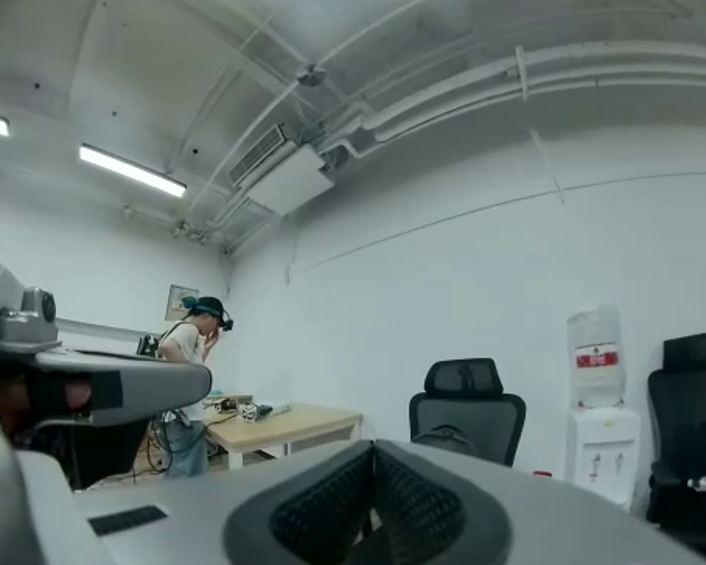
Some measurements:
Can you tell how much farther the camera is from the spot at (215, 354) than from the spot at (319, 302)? Approximately 135 centimeters
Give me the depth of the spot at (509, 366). Approximately 105 centimeters
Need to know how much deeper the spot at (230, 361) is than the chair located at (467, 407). Approximately 223 centimeters
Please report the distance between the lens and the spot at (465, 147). Approximately 165 centimeters
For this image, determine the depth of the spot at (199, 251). Approximately 350 centimeters
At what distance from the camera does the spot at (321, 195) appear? Approximately 266 centimeters
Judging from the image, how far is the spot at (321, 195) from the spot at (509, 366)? Approximately 246 centimeters
